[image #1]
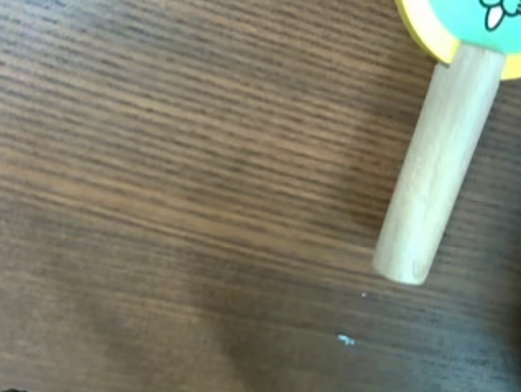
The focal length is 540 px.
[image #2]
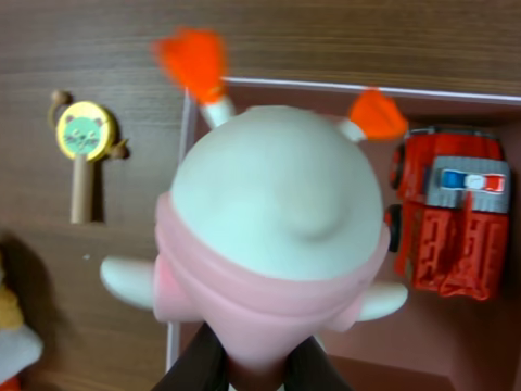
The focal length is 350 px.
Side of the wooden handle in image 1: right.
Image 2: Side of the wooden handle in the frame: left.
